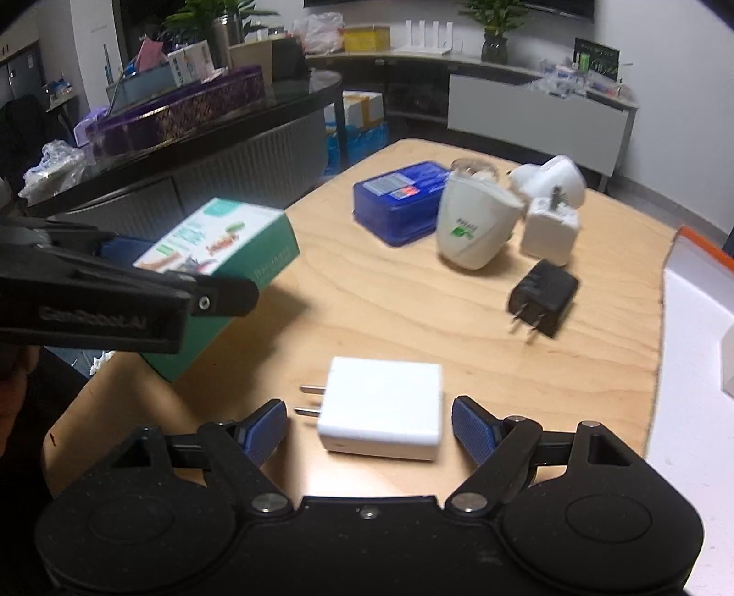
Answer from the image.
Query: What's the depth of the wooden table at (367, 294) in this frame in mm?
Result: 204 mm
Query: Which has the lower depth value, the spot at (179, 192) or the blue box at (399, 200)?
Result: the blue box at (399, 200)
Query: How far does the spot at (435, 435) lie from the point of view of this shot in mm?
Result: 118 mm
Query: Ranking the spot at (271, 77) and the black charger at (543, 294) by distance from the camera, which comes out farther?
Result: the spot at (271, 77)
Query: How far into the scene is the spot at (247, 173), counting from the camera in mm?
Result: 466 mm
